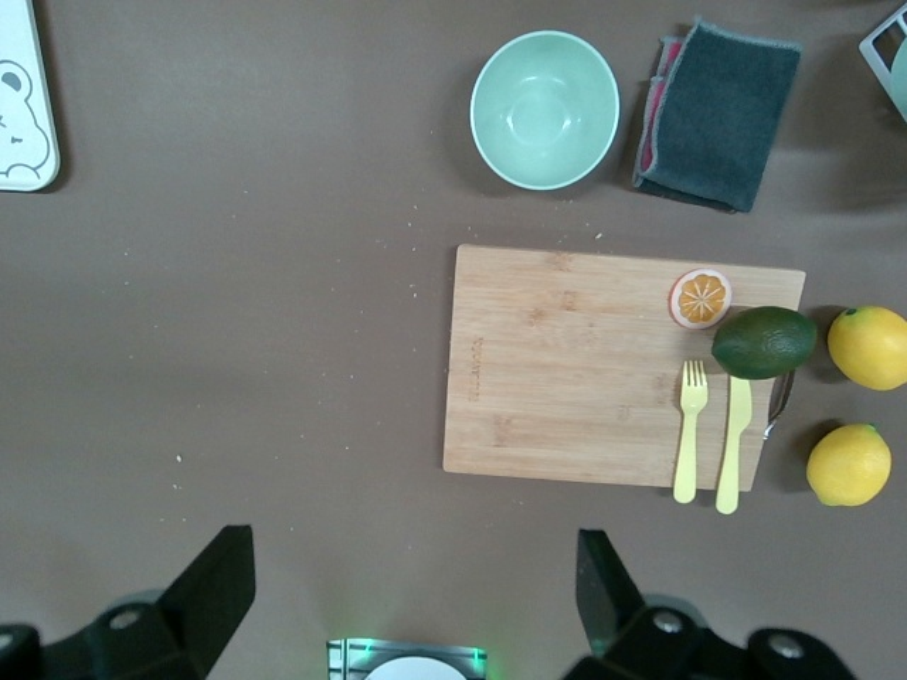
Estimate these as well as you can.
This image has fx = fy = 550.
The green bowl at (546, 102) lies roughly 41.8 cm from the fingertips.
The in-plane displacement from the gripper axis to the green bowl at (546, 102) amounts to 9.1 cm to the right and 23.0 cm up.
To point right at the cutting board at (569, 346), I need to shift 12.3 cm to the right and 1.3 cm up.
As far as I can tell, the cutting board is 53.5 cm from the camera.
